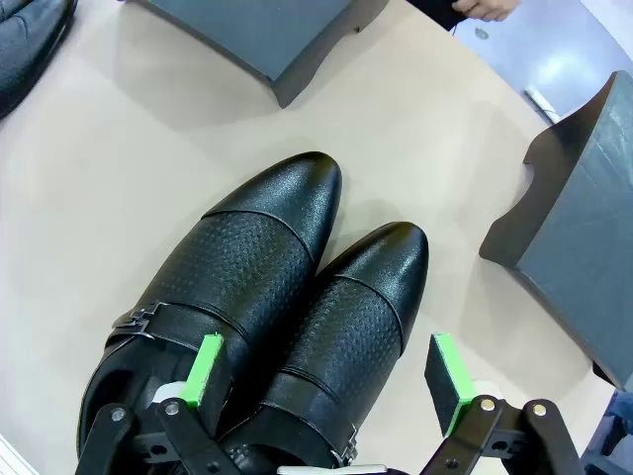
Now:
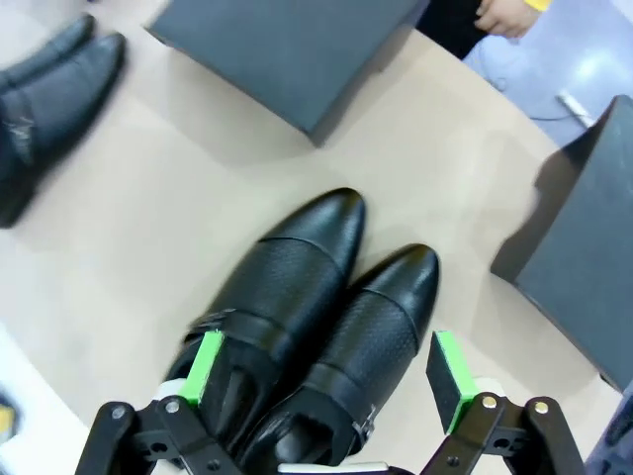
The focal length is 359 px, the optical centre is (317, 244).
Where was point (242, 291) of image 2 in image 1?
[184, 278]
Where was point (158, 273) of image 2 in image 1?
[89, 258]
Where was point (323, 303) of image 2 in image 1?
[288, 293]
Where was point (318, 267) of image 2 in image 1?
[282, 248]
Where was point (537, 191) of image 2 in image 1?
[529, 170]
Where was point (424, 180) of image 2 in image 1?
[405, 151]
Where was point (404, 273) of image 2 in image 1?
[386, 256]
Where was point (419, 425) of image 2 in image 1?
[402, 436]
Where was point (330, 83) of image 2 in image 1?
[301, 28]
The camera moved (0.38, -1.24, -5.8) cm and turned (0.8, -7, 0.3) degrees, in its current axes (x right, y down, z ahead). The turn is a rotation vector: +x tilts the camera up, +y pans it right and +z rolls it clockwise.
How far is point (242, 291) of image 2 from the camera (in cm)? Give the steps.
In image 1: (184, 278)
Lens distortion: too large to triangulate
Estimated depth ≈ 26.2 cm
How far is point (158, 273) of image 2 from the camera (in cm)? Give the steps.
In image 1: (89, 258)
Lens distortion: too large to triangulate
Estimated depth ≈ 31.9 cm
